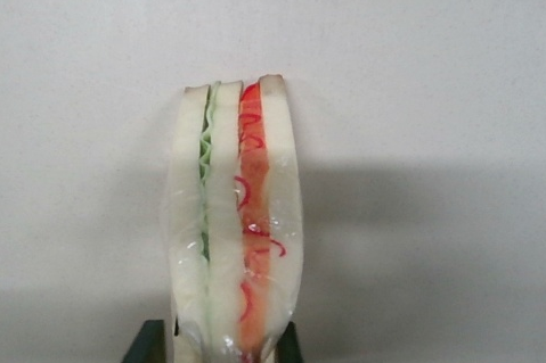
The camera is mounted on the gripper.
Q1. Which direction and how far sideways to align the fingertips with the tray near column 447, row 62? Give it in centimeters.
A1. right 10.3 cm

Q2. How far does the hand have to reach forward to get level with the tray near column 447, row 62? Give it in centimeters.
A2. 6.0 cm

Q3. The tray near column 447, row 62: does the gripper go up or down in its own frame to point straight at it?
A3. up

